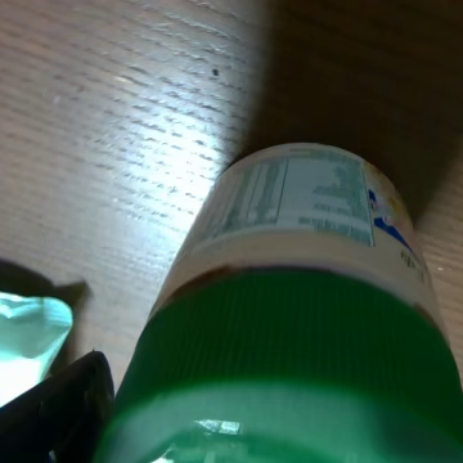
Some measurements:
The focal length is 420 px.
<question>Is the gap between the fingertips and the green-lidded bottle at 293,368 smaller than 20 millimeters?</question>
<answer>No.</answer>
